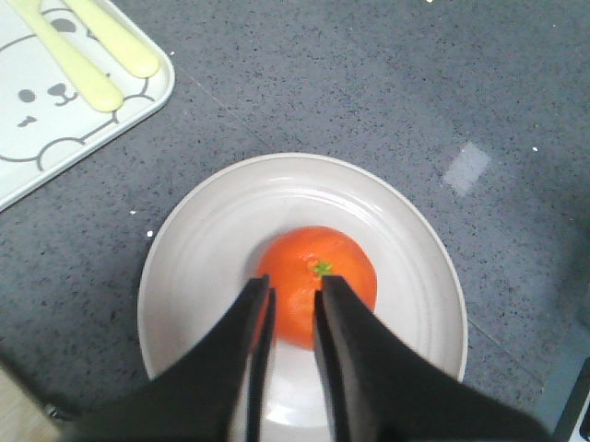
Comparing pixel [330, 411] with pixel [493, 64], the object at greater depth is pixel [493, 64].
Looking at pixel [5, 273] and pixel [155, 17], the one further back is pixel [155, 17].
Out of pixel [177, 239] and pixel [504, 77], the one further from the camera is pixel [504, 77].
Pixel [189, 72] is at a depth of 33.9cm.
